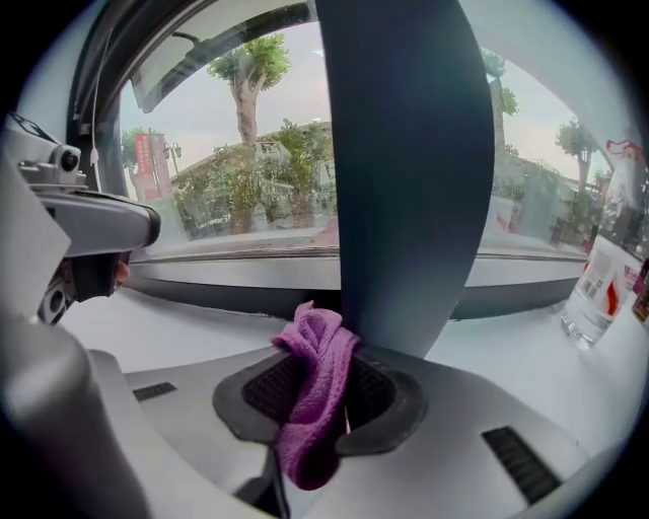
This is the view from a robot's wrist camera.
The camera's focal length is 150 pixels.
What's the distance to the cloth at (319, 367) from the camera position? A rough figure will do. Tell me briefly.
8 centimeters.
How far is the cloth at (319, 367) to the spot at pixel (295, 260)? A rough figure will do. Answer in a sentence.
It's about 16 centimeters.
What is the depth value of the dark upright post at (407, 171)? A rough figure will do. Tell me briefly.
Looks like 6 centimeters.
